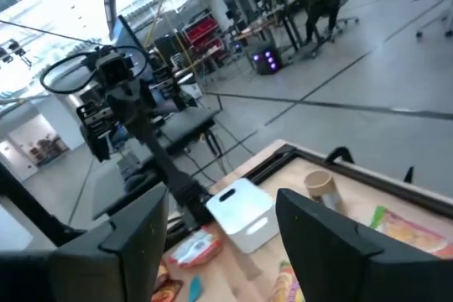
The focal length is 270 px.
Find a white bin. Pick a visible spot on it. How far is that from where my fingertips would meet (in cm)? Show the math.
Where the fingertips would meet: at (224, 198), depth ≈ 10.9 cm
White bin: at (242, 213), depth ≈ 67.8 cm
Forward = object depth - fingertip depth = 67.8 - 10.9 = 56.9 cm
Right of the fingertips ≈ 9.8 cm
Down from the fingertips ≈ 13.4 cm
Straight-line distance = √(forward² + right² + down²) = √(56.9² + 9.8² + 13.4²) = 59.3 cm
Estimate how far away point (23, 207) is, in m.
0.700
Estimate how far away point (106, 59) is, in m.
0.481
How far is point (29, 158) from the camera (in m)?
4.547
